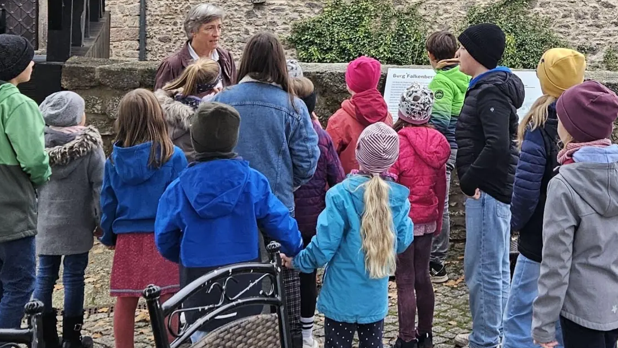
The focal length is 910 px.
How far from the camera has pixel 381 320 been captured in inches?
150

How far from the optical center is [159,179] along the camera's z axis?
4.30 meters

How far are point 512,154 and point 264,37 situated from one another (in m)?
1.29

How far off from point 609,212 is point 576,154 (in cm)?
23

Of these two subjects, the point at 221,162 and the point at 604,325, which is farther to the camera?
the point at 221,162

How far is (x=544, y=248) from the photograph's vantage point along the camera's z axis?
10.2 feet

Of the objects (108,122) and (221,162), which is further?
(108,122)

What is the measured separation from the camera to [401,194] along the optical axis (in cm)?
379

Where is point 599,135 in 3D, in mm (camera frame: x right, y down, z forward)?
(1031, -135, 3182)

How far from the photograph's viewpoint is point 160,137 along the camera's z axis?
168 inches

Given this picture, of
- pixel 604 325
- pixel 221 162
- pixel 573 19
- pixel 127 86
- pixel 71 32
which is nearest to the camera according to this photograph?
pixel 604 325

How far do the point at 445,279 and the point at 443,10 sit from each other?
1042 cm

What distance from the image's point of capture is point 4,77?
13.7 feet

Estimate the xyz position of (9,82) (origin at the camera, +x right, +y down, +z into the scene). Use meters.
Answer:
(-1.35, -0.41, 4.19)

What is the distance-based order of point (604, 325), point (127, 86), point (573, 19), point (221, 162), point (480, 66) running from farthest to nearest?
point (573, 19) → point (127, 86) → point (480, 66) → point (221, 162) → point (604, 325)

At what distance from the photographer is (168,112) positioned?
4.54m

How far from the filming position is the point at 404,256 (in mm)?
4572

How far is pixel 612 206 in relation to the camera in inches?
122

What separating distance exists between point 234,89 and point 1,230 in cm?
121

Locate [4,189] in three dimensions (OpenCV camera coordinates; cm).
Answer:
(-136, 7, 413)

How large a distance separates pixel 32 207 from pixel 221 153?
1085 mm

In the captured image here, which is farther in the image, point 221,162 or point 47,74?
point 47,74

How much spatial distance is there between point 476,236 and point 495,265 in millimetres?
177
